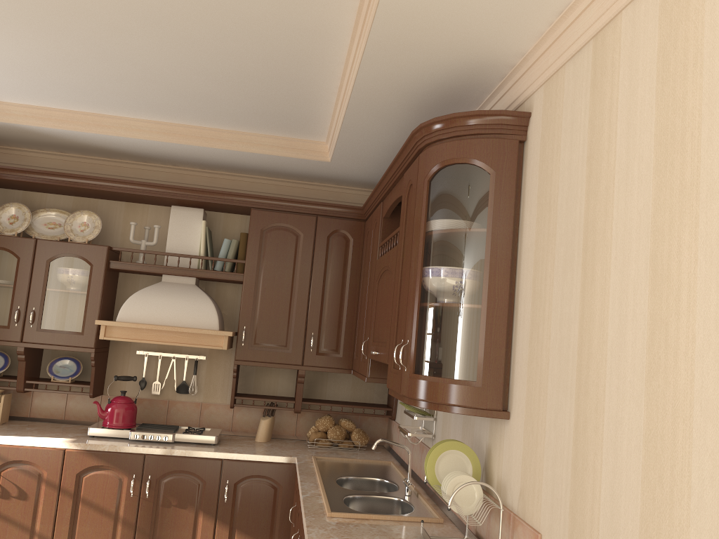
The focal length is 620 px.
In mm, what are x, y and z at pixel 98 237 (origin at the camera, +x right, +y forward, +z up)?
(-1652, 3944, 202)

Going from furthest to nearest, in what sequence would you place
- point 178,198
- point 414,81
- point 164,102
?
point 178,198 → point 164,102 → point 414,81

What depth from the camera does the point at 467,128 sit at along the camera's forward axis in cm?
216

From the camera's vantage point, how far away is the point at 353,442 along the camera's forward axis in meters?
3.75

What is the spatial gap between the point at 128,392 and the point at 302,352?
114 cm

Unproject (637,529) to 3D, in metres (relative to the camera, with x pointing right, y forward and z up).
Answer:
(0.57, 1.27, -0.53)

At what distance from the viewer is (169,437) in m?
3.44

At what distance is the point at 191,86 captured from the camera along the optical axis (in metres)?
2.90

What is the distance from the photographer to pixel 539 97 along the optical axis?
80.3 inches

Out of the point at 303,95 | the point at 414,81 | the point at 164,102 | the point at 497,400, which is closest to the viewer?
the point at 497,400

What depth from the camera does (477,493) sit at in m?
2.00

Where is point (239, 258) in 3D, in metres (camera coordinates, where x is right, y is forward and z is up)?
(-0.73, 3.81, 0.07)

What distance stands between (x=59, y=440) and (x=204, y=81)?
2.02 metres

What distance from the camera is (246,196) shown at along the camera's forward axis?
375cm

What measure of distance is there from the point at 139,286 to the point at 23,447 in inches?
45.0

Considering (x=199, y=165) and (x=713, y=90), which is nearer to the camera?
(x=713, y=90)

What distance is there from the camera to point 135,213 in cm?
399

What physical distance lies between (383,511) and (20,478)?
192 centimetres

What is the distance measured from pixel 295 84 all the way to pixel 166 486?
85.2 inches

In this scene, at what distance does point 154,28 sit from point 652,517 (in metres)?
2.25

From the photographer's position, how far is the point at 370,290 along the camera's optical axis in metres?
3.37

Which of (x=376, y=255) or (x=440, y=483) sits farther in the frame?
(x=376, y=255)
